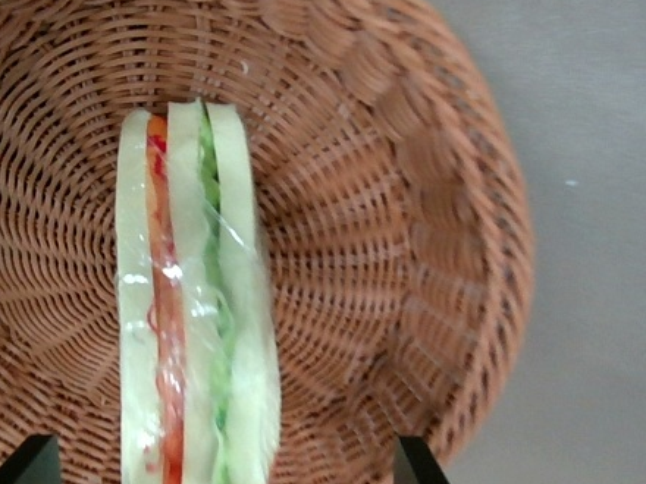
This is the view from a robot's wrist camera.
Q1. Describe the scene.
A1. A sandwich in clear wrapping, with red and green layers between pale slices, lies in a round woven basket. The basket rests on a plain grey surface. Two dark gripper tips show at the bottom edge of the photo.

Q2. 30 centimetres — is the spot at pixel (282, 134) closer than that to the camera? True or false?
A2. true

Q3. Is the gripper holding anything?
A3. No, the gripper's jaws are open and don't appear to be holding anything.

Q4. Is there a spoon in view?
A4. No, there is no spoon in view.

Q5. At what distance from the camera does the spot at pixel (309, 292) appear in cm? Just the number.
A5. 26.2

Q6. Compare the depth of the basket at (417, 194) and the sandwich at (197, 327). Which is farther?
A6. basket

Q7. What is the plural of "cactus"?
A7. The plural of "cactus" is "cacti" or "cactuses".

